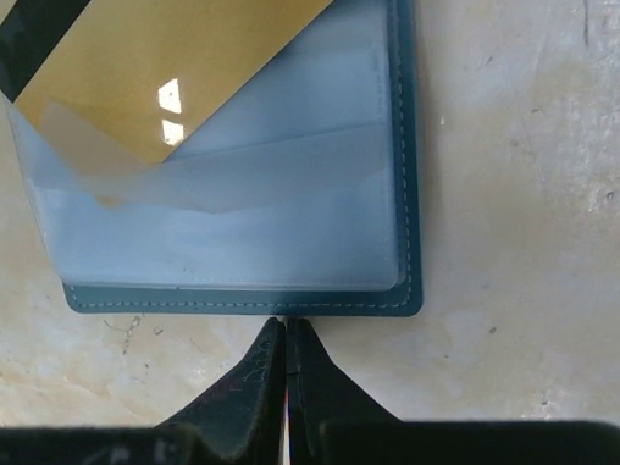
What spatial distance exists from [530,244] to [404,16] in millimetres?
59

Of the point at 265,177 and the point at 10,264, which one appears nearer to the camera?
the point at 265,177

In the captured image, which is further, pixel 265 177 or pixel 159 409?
pixel 159 409

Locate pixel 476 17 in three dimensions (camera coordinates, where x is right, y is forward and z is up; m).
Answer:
(0.034, 0.110, 0.044)

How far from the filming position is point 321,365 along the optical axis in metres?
0.104

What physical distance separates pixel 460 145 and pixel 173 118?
0.065m

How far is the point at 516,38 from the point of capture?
0.359 feet

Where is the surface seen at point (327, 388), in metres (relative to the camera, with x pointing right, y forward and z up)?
(0.003, 0.092, -0.027)

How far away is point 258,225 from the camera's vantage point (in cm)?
13.1

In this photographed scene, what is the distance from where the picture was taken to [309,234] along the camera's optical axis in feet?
0.425

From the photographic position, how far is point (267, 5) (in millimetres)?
107

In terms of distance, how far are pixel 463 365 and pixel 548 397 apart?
0.024 m

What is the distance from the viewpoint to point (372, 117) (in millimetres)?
116

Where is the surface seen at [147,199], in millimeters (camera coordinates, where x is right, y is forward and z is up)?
(-41, 133, 8)

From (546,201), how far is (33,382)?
0.180m

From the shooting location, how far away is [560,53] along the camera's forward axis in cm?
10.8

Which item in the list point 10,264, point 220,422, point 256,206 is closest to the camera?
point 220,422

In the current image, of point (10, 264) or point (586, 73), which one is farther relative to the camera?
point (10, 264)

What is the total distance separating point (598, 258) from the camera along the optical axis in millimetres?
122

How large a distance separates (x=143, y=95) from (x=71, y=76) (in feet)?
0.060

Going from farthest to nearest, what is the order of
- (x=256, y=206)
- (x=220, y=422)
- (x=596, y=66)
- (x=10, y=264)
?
(x=10, y=264) → (x=256, y=206) → (x=596, y=66) → (x=220, y=422)

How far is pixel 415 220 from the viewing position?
127 mm

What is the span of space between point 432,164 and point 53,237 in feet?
0.335
